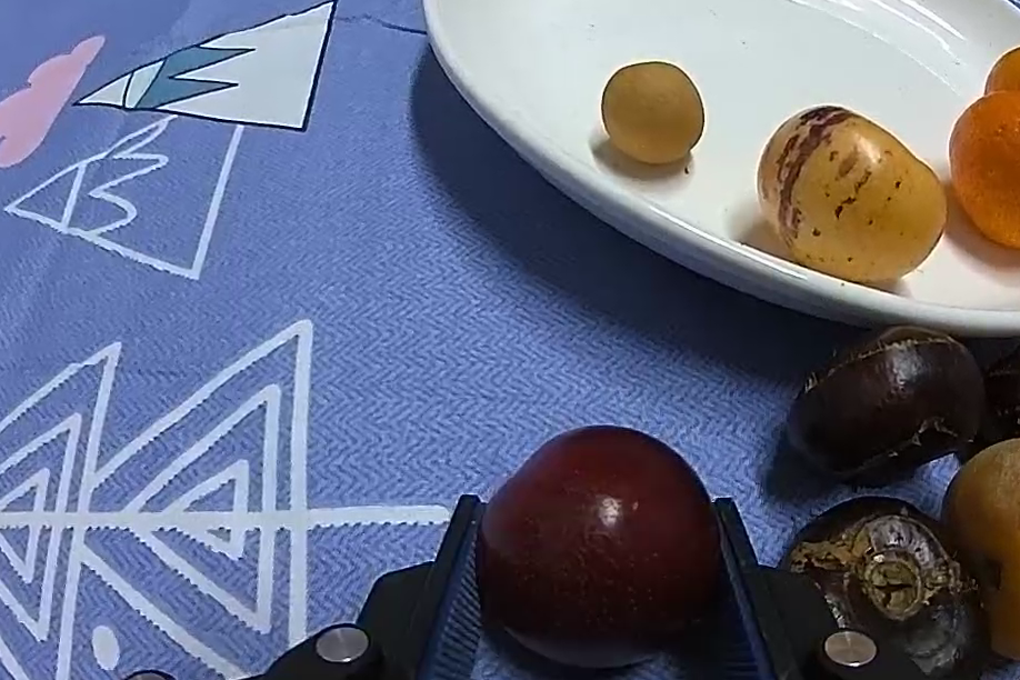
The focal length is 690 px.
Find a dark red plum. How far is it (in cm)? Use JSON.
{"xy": [599, 559], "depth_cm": 9.3}
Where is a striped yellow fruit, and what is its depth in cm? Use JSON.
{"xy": [852, 196], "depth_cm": 13.4}
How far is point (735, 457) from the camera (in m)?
0.14
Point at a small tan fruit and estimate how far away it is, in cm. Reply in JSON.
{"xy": [652, 112], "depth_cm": 16.1}
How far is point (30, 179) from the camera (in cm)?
17.0
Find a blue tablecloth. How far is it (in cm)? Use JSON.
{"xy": [152, 301], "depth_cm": 14.9}
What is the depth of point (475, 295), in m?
0.16
